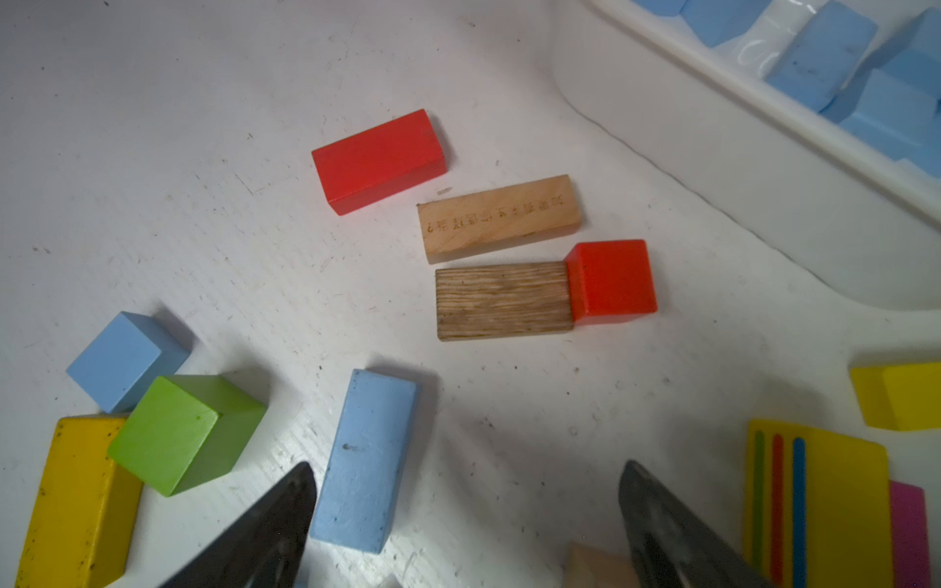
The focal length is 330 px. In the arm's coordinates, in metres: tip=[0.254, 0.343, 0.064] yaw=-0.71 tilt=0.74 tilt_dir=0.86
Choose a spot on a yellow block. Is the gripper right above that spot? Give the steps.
Yellow block: pixel (76, 546)
Where the gripper would land: (468, 448)
Error right in the image ~ -0.149 m
Error up in the image ~ -0.032 m
Image right, in the arm's axes = (cos(yaw), sin(yaw)) = (cos(-0.71), sin(-0.71)) = (0.758, -0.652)
Image up, in the arm's axes = (-sin(yaw), cos(yaw)) = (0.652, 0.758)
Move = error right * image right + error up * image up = -0.149 * (0.758, -0.652) + (-0.032) * (0.652, 0.758) = (-0.134, 0.073) m
New position = tip + move = (0.254, 0.343) + (-0.134, 0.073) = (0.120, 0.416) m
Distance to move = sqrt((-0.134)**2 + 0.073**2) = 0.153 m
Lined up (within 0.02 m)? 0.153 >= 0.02, so no
